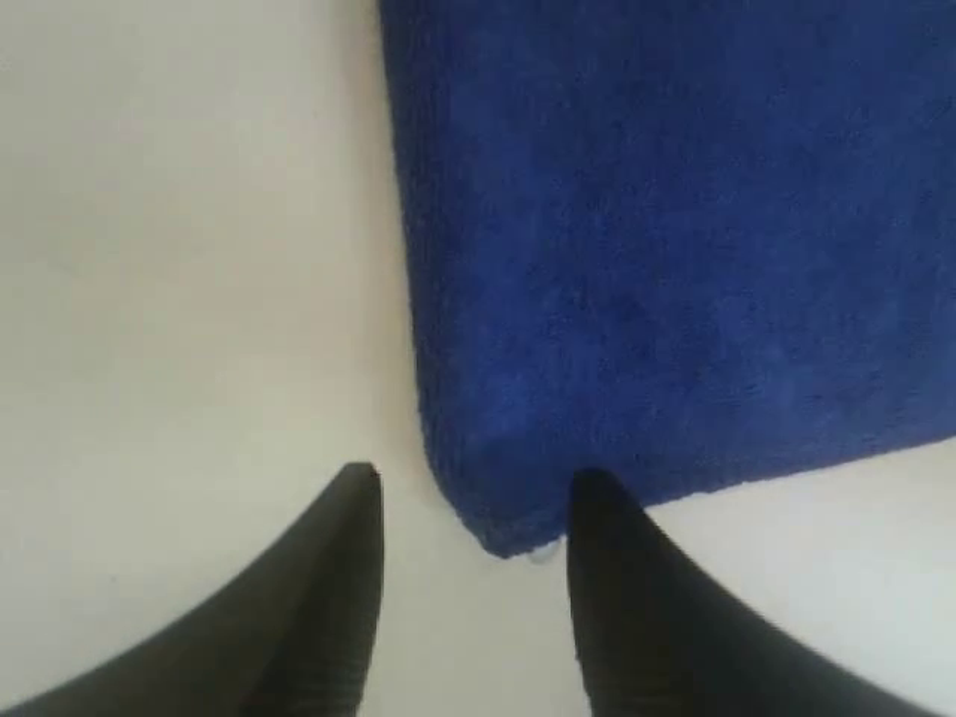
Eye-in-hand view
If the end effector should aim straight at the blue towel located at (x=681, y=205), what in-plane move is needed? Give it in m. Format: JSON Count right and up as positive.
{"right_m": 0.045, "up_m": 0.041}

